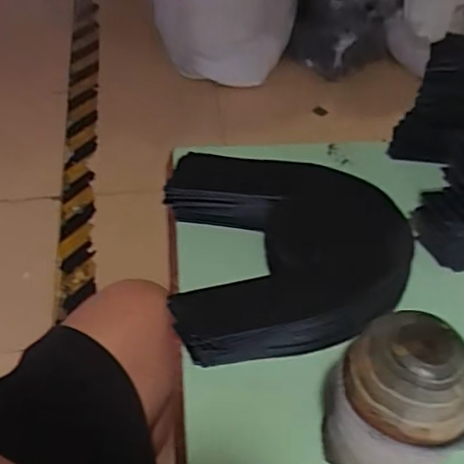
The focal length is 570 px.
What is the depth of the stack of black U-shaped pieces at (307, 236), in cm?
59.3
